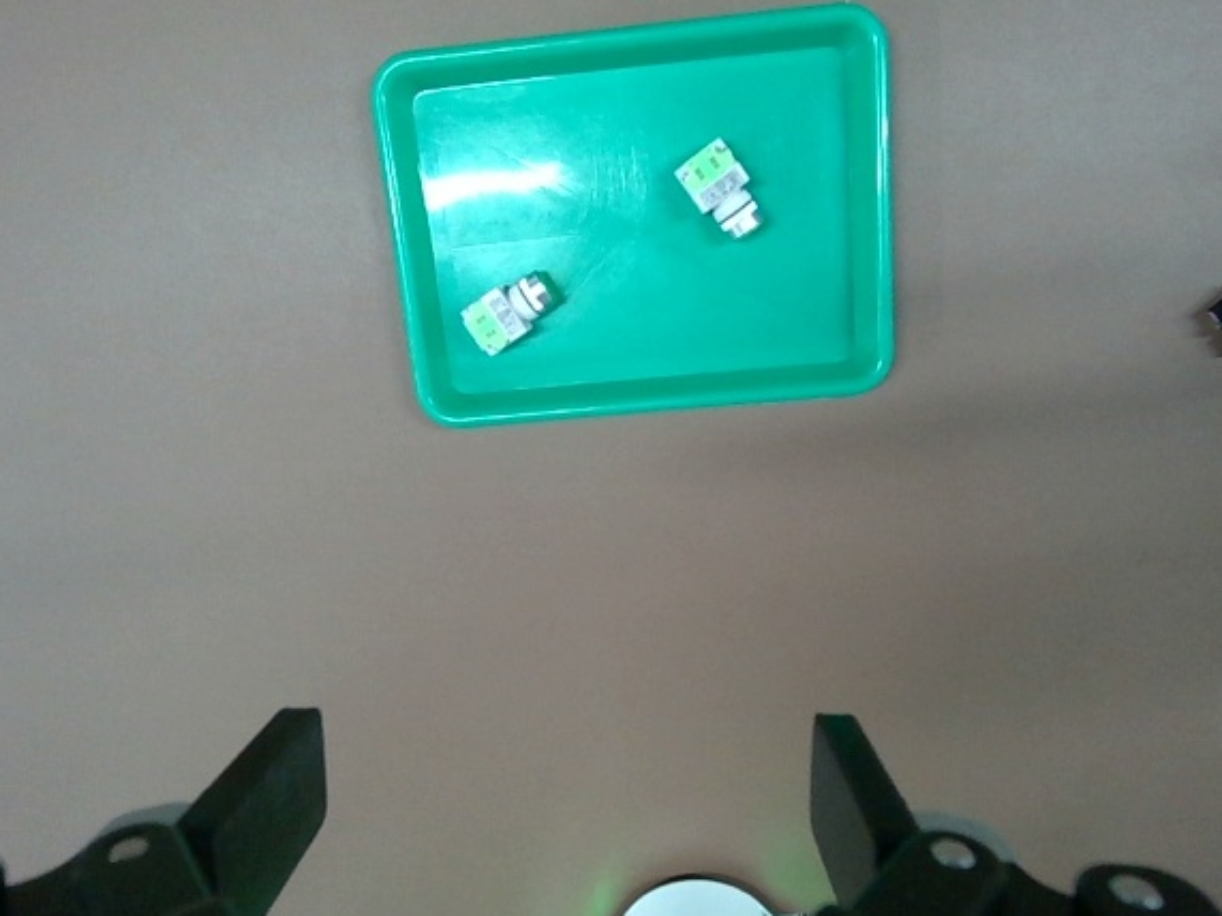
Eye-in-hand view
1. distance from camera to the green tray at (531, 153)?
It's 57.2 centimeters away.
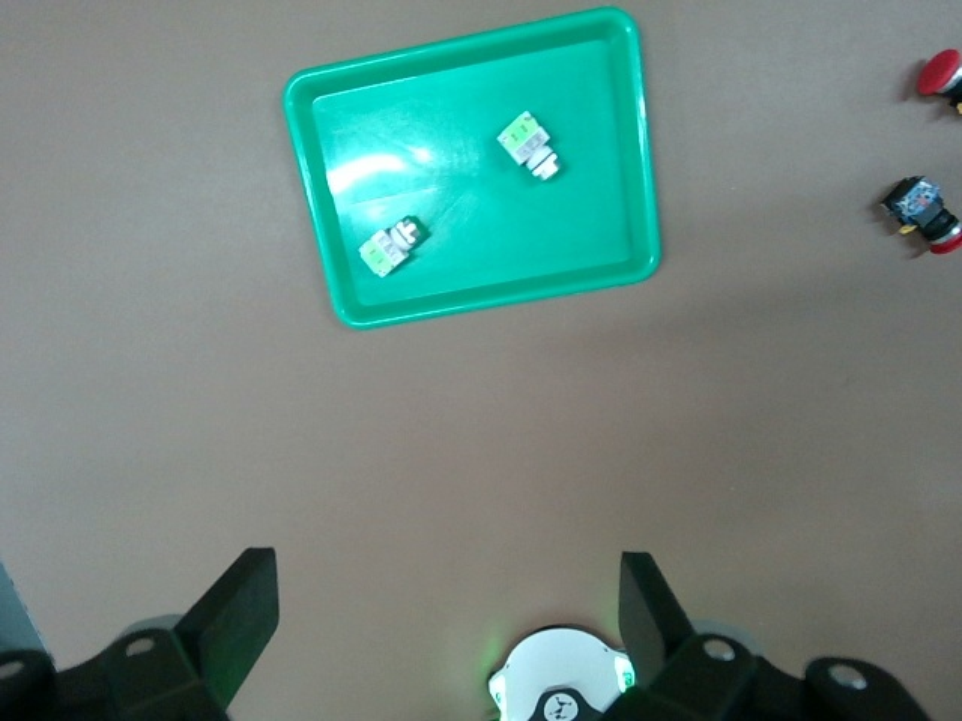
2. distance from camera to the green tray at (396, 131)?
It's 57.6 centimeters away.
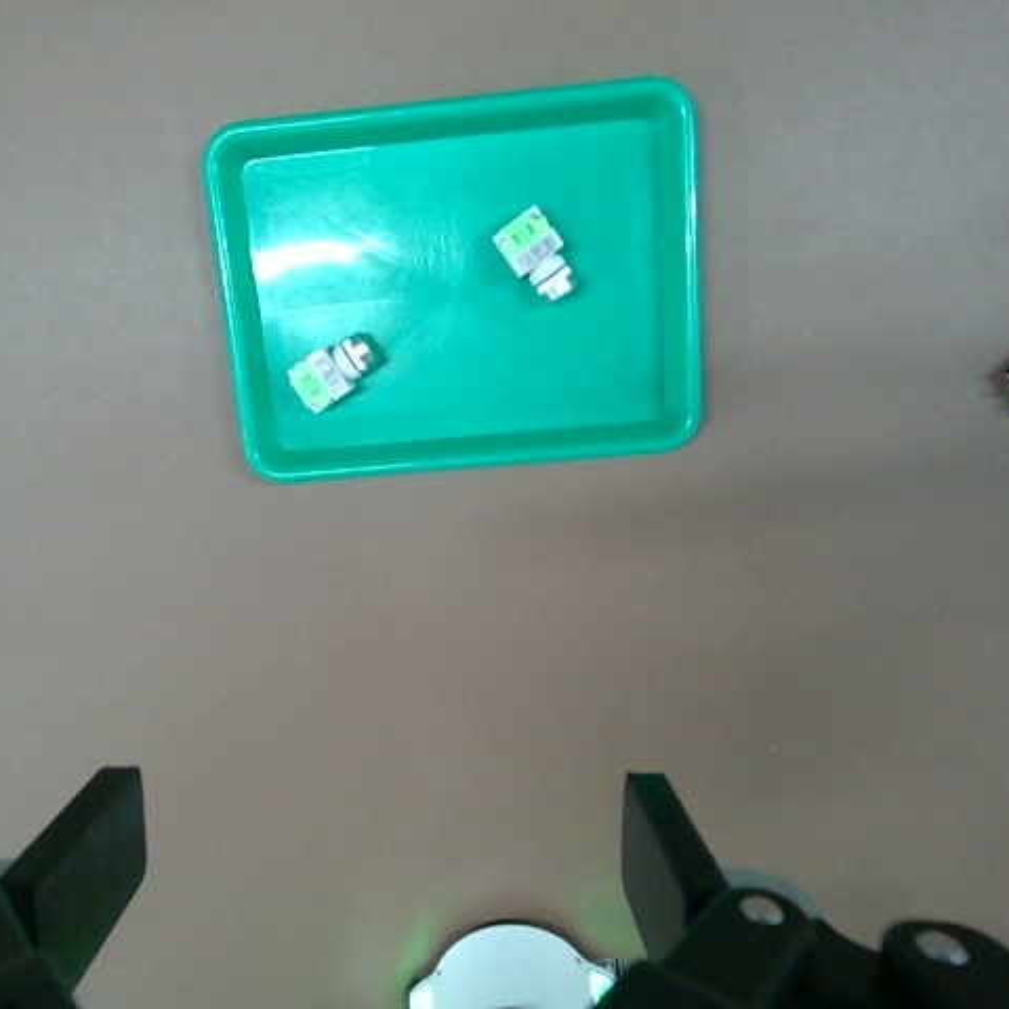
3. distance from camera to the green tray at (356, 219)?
It's 58.8 centimeters away.
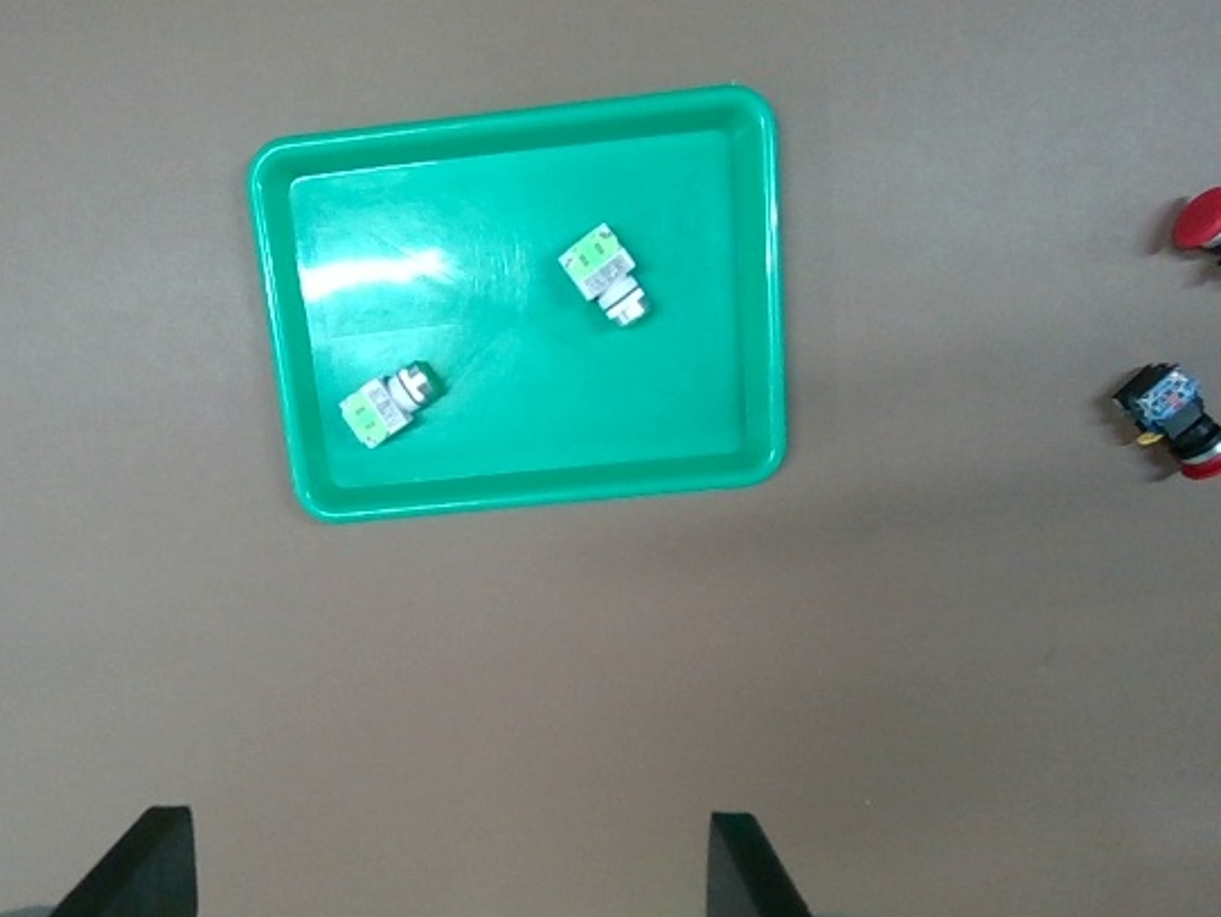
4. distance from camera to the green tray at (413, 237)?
It's 58.6 centimeters away.
